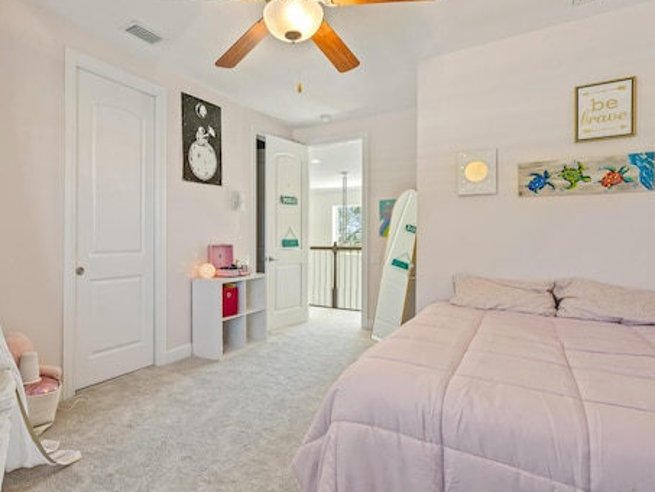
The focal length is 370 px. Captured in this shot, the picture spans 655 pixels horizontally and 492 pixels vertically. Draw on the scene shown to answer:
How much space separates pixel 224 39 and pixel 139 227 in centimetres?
160

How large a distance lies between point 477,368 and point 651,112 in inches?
87.1

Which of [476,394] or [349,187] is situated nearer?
[476,394]

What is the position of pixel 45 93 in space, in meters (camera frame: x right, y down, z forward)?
(-1.84, -1.00, 2.20)

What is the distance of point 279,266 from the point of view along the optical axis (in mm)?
4430

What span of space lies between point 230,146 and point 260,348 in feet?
6.90

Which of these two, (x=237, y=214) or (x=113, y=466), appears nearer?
(x=113, y=466)

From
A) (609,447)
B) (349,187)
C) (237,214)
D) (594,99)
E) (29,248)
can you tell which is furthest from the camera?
(349,187)

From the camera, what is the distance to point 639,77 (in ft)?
8.30

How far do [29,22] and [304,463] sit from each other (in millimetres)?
2906

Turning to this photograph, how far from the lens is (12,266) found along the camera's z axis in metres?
2.05

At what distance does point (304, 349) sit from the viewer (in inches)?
147

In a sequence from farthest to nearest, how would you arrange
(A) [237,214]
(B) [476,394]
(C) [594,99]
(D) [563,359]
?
(A) [237,214]
(C) [594,99]
(D) [563,359]
(B) [476,394]

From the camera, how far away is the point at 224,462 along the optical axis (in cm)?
181

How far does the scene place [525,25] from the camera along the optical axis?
8.74 ft

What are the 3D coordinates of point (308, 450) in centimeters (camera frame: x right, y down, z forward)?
(-8, 73, 137)

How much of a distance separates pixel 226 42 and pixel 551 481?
2.94 metres

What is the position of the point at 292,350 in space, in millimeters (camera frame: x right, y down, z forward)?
(-364, 1017, 3661)

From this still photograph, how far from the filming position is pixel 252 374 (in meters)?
2.99

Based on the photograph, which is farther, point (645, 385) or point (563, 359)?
point (563, 359)

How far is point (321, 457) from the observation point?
1.34m

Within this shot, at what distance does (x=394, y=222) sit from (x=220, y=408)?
265cm

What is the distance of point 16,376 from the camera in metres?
1.64
